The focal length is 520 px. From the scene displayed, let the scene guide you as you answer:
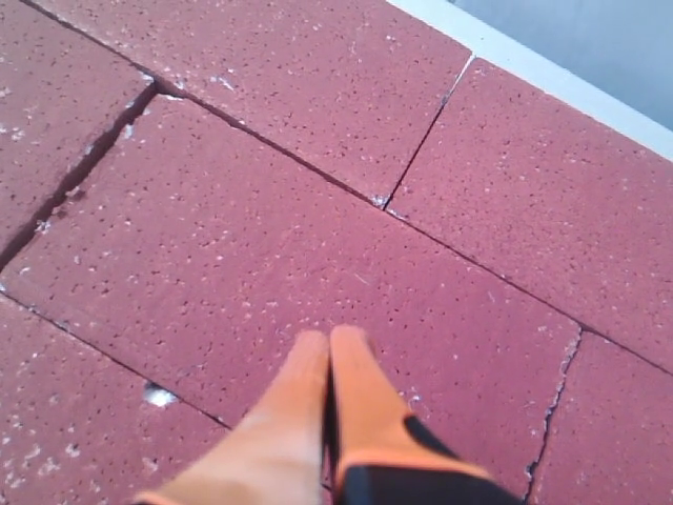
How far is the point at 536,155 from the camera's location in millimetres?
280

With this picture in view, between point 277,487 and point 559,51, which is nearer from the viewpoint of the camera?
point 277,487

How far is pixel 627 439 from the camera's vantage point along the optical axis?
23.2cm

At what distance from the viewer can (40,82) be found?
24.8cm

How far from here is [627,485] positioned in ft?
0.739

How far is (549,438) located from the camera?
22.9 centimetres

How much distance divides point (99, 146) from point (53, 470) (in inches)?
5.38

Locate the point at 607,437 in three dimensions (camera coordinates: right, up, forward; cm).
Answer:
(12.0, -9.1, 23.1)

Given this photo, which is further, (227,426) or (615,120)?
(615,120)

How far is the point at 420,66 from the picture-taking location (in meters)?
0.288

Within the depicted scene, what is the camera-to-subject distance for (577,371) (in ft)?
0.790

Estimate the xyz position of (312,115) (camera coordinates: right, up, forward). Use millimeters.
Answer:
(-11, 59, 265)

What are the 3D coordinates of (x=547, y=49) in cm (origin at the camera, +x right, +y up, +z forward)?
(16.4, 14.0, 40.5)

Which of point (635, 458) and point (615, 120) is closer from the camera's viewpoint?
point (635, 458)

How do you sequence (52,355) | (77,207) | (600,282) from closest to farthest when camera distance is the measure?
(52,355)
(77,207)
(600,282)

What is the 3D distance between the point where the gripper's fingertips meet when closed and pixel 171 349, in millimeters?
117

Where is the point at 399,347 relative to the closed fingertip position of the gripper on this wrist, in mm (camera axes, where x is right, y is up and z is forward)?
(29, -20, 111)

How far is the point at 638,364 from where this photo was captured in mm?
246

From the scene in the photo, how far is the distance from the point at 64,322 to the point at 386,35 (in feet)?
0.711

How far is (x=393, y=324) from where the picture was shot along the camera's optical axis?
0.234m

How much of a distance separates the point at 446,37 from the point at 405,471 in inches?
10.92

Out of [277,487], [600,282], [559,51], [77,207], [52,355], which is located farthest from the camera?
[559,51]

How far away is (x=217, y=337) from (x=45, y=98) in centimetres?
14.0

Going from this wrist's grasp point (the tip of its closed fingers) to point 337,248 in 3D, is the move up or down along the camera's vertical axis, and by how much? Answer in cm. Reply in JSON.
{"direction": "up", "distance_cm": 2.4}

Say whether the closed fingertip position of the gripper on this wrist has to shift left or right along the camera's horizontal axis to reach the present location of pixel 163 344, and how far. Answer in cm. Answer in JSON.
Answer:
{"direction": "left", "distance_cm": 7.0}

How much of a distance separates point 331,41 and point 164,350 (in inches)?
7.14
